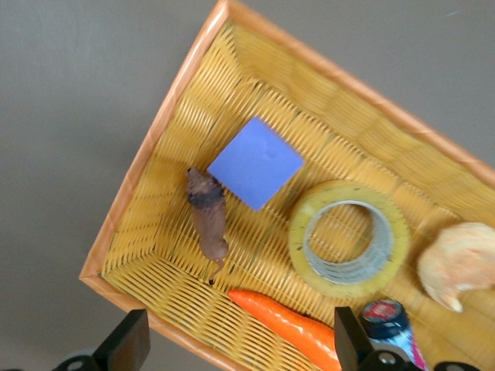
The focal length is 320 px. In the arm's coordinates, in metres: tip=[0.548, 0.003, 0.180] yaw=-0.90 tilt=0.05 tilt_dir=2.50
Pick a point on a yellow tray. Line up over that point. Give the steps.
Yellow tray: at (246, 69)
Spot straight below the gripper: (260, 230)
Offset right in the picture ≈ -0.011 m
Offset up in the picture ≈ 0.165 m
Picture right, in the arm's axes = (cos(yaw), sin(yaw)) = (cos(-0.90), sin(-0.90)) = (0.622, -0.783)
Picture up, in the arm's axes = (-sin(yaw), cos(yaw)) = (0.783, 0.622)
Move = offset right × picture right + offset up × picture up = -0.011 × (0.622, -0.783) + 0.165 × (0.783, 0.622) = (0.122, 0.111) m
New position = tip + move = (0.548, 0.003) + (0.122, 0.111) = (0.670, 0.114) m
Length of the move = √(0.122² + 0.111²) = 0.165 m
Lined up to begin with (within 0.02 m)? 0.165 ≥ 0.02, so no
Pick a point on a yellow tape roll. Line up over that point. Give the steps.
Yellow tape roll: at (358, 277)
Spot straight below the gripper: (260, 230)
Offset right in the picture ≈ 0.097 m
Offset up in the picture ≈ -0.039 m
Picture right, in the arm's axes = (cos(yaw), sin(yaw)) = (cos(-0.90), sin(-0.90)) = (0.622, -0.783)
Picture up, in the arm's axes = (-sin(yaw), cos(yaw)) = (0.783, 0.622)
Move = offset right × picture right + offset up × picture up = 0.097 × (0.622, -0.783) + (-0.039) × (0.783, 0.622) = (0.030, -0.100) m
New position = tip + move = (0.548, 0.003) + (0.030, -0.100) = (0.578, -0.097) m
Length of the move = √(0.030² + (-0.100)²) = 0.104 m
Lined up to begin with (within 0.02 m)? 0.104 ≥ 0.02, so no
